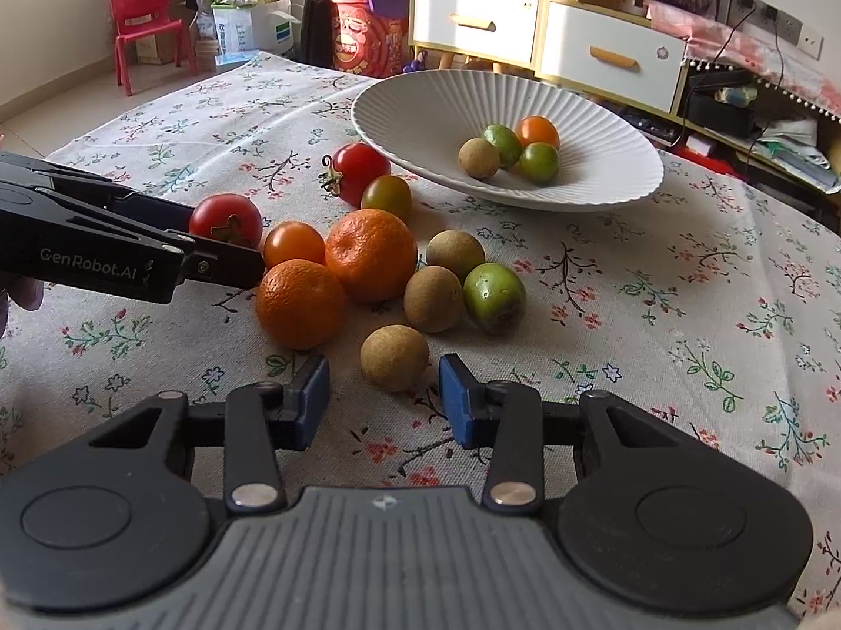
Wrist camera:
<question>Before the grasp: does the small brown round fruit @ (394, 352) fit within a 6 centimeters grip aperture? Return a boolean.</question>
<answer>true</answer>
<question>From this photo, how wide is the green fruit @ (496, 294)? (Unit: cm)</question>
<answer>Maybe 2.9 centimeters.</answer>
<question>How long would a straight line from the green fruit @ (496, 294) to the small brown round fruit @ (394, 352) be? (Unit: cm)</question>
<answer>Just about 4.8 centimeters.</answer>
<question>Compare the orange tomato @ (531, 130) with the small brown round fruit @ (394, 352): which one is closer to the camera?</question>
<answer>It's the small brown round fruit.</answer>
